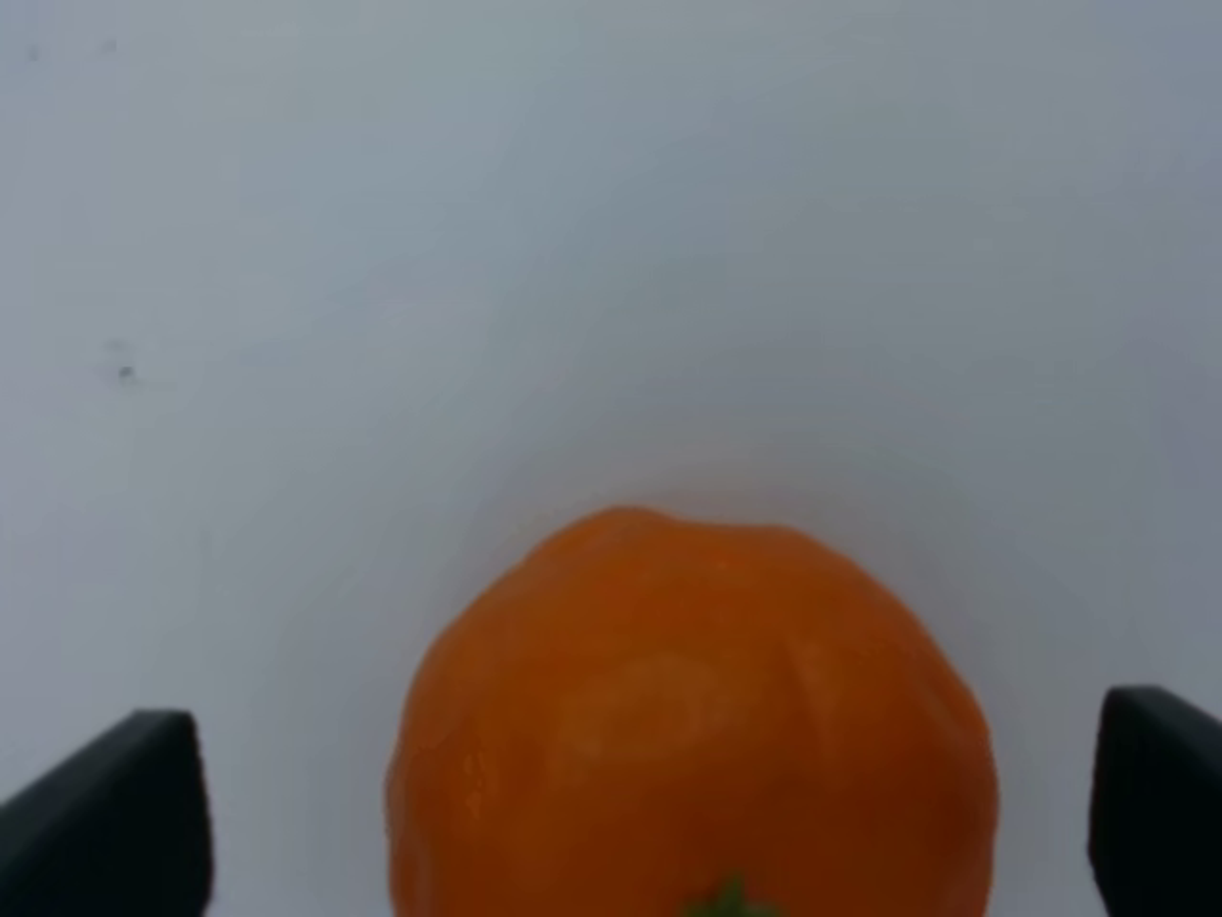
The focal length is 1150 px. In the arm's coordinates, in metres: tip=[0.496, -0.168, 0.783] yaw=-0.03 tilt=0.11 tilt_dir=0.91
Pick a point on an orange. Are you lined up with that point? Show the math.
Orange: at (697, 717)
Where the gripper would land: (651, 761)
Error right in the picture ~ 0.006 m
Error up in the picture ~ 0.002 m
Picture right, in the arm's axes = (cos(yaw), sin(yaw)) = (cos(-0.03), sin(-0.03)) = (1.000, -0.030)
Picture up, in the arm's axes = (-sin(yaw), cos(yaw)) = (0.030, 1.000)
Move = error right * picture right + error up * picture up = 0.006 * (1.000, -0.030) + 0.002 * (0.030, 1.000) = (0.006, 0.002) m
Goal = tip + move = (0.496, -0.168) + (0.006, 0.002) = (0.502, -0.166) m
Length of the move = sqrt(0.006**2 + 0.002**2) = 0.006 m
Lined up (within 0.02 m)? 0.006 < 0.02, so yes
